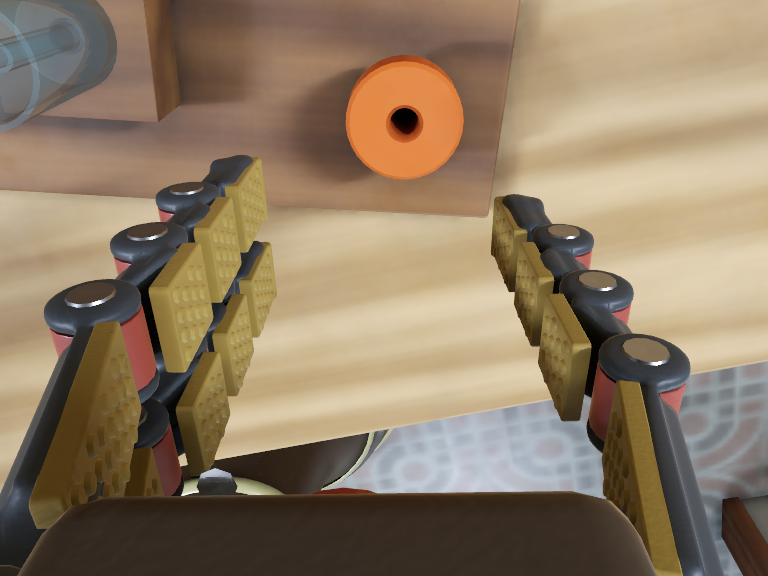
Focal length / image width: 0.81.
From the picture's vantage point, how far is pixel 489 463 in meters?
1.542

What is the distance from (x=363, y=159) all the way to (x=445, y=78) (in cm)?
4.3

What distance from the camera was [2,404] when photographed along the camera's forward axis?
1.214 ft

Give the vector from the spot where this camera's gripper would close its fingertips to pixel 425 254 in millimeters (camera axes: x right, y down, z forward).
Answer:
(22, -8, 150)

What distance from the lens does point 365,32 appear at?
0.841ft

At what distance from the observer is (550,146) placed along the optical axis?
29.1 centimetres

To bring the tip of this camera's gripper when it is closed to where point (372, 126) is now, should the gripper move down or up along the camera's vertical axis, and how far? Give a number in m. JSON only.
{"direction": "up", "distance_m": 0.053}

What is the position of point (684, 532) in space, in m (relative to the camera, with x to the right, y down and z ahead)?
(0.037, 0.030, 0.076)

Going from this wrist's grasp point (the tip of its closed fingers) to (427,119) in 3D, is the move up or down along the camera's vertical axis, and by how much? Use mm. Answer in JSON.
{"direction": "up", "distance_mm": 55}

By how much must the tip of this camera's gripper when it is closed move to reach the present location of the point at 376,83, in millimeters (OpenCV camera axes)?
(-2, -66, 63)

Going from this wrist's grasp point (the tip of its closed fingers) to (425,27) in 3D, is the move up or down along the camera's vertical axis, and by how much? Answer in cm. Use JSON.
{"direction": "up", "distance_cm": 9.7}

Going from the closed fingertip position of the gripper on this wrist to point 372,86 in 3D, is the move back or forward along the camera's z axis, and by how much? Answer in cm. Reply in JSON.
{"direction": "forward", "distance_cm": 6.3}

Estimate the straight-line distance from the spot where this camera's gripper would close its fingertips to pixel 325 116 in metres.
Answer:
0.126

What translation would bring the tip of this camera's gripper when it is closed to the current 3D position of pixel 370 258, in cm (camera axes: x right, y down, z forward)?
(-0.6, -0.6, 15.2)

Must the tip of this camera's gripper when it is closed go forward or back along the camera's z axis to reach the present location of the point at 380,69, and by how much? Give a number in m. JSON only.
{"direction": "forward", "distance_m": 0.061}

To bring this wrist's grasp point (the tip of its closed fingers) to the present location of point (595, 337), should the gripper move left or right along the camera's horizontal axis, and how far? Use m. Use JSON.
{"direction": "right", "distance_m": 0.042}

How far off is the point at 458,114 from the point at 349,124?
41 mm

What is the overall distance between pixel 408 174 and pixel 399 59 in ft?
0.141

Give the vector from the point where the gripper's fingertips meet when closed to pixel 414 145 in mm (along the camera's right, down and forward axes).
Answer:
(13, -46, 74)

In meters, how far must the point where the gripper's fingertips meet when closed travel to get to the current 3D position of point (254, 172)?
0.040
